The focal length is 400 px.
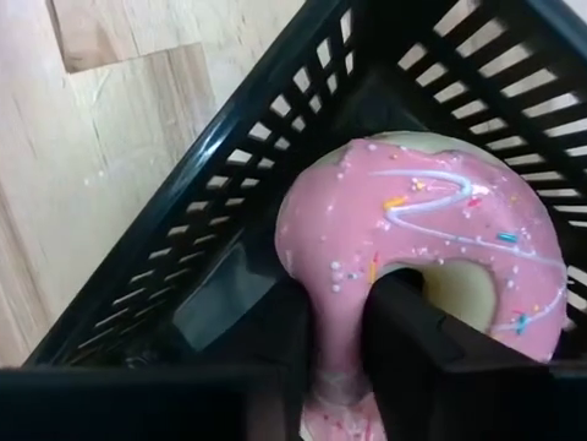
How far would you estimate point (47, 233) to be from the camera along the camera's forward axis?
0.133 metres

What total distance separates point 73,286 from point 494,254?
130mm

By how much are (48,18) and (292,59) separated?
0.097 metres

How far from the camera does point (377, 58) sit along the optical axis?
110 mm

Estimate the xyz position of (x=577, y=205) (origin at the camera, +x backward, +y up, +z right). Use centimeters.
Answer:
(-10.2, 0.4, 7.5)

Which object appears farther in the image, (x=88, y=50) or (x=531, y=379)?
(x=88, y=50)

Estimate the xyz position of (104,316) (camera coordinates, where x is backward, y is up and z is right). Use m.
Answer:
(-0.084, -0.020, -0.040)

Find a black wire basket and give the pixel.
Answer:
(219, 184)

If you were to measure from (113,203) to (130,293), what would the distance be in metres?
0.052

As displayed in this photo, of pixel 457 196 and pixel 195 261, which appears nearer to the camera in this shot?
pixel 457 196

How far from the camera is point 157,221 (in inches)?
2.94

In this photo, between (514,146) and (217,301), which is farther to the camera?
(217,301)

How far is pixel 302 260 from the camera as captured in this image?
0.281 ft

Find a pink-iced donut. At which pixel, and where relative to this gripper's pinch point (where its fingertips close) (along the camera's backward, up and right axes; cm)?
(450, 233), offset (2.2, 1.5, 2.2)

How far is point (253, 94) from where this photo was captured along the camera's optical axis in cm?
7.0

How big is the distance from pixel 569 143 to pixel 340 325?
65 mm

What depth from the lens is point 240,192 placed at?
103mm

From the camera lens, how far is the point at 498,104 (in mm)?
93

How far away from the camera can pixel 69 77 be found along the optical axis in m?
0.124
